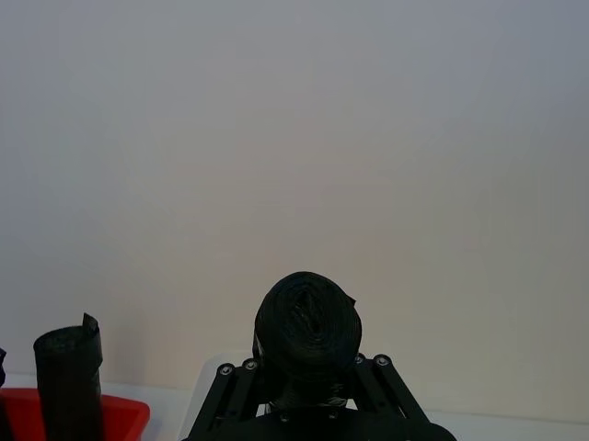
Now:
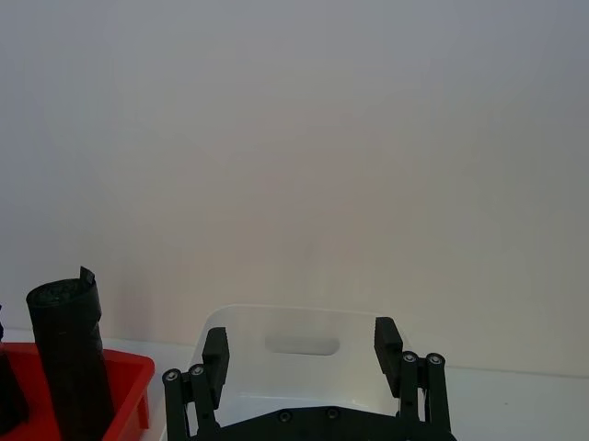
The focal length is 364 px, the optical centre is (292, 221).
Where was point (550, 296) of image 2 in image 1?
[532, 340]
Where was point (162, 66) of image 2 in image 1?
[169, 129]
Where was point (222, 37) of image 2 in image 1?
[223, 105]
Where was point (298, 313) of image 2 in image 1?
hidden
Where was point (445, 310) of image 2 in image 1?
[433, 355]
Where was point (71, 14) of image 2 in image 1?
[90, 84]
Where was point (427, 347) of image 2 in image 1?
[417, 391]
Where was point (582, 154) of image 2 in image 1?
[549, 209]
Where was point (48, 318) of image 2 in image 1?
[53, 365]
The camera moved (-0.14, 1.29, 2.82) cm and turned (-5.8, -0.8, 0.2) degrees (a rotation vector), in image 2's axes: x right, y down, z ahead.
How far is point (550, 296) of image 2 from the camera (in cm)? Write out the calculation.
Match in image 1: (532, 340)
Lens distortion: small
Without the rotation = (532, 340) rotated by (5.8, 0.8, -0.2) degrees = (533, 300)
Parallax in x = 533 - 550 = -17 px
Pixels from centre = 533 - 292 = 241 px
Depth = (focal length * move right - pixels from centre * move ahead) / parallax = (364 * (-0.14) - 241 * 2.82) / (-17) = (-50.96 - 679.62) / (-17) = -730.58 / (-17) = 43.0 cm
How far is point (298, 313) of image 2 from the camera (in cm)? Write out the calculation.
Match in image 1: hidden, so can't triangulate
Estimated depth ≈ 37.2 cm
